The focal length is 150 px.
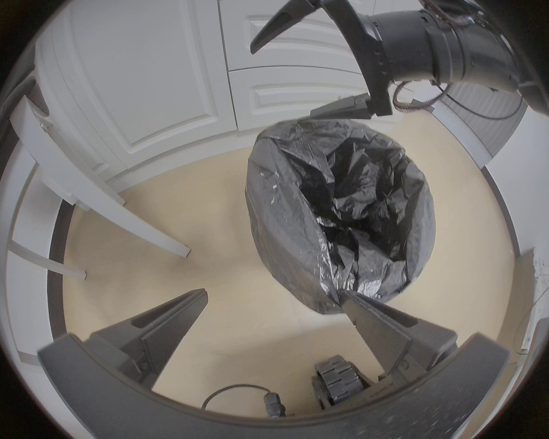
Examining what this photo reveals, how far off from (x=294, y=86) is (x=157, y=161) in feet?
1.612

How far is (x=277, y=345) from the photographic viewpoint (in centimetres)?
25.7

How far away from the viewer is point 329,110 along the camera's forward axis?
0.446ft

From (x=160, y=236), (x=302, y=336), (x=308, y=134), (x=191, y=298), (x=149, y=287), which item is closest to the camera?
(x=191, y=298)

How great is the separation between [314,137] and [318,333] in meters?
0.372

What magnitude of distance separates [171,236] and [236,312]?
0.265m

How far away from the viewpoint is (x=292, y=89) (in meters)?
0.340

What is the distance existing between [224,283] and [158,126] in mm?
458

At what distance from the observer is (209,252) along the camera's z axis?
1.126 feet

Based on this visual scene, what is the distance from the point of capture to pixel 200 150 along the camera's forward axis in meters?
0.438

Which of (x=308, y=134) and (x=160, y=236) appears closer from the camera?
(x=308, y=134)

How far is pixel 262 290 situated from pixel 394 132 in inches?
40.00

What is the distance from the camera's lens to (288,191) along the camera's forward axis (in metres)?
0.123

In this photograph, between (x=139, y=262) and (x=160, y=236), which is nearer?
(x=160, y=236)

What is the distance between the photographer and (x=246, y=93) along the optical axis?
12.57 inches

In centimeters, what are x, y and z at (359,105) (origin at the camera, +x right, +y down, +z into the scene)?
(8.7, -11.5, 11.1)

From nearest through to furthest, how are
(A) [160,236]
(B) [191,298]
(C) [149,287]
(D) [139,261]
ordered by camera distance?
1. (B) [191,298]
2. (A) [160,236]
3. (C) [149,287]
4. (D) [139,261]

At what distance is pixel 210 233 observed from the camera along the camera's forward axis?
1.198 ft

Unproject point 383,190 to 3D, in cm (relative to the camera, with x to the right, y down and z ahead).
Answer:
(16.7, -4.4, 19.1)

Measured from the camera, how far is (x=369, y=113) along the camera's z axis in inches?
4.39

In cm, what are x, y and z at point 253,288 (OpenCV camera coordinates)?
(-4.4, 15.3, 31.0)

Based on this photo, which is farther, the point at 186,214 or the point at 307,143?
the point at 186,214

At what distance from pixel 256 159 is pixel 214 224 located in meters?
0.285
